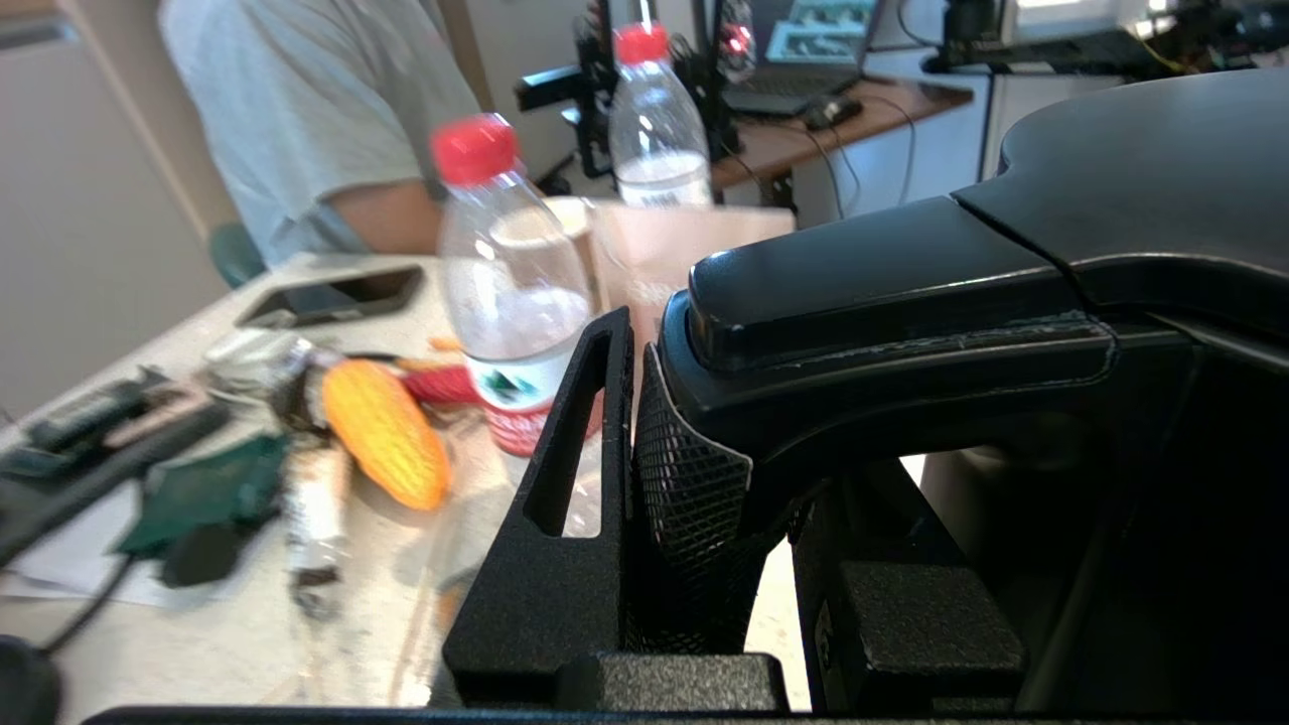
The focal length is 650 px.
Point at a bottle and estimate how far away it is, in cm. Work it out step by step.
Location: (656, 122)
Edge pixels: (611, 120), (698, 112)
Size in pixels = sqrt((698 - 611)**2 + (120 - 112)**2) = 87 px
Actual size ~ 5.7 cm
Distance = focal length * actual size / size in pixels = 650 * 5.7 / 87 = 42.6 cm
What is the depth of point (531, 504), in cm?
9.0
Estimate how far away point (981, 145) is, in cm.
150.6
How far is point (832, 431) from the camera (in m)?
0.075
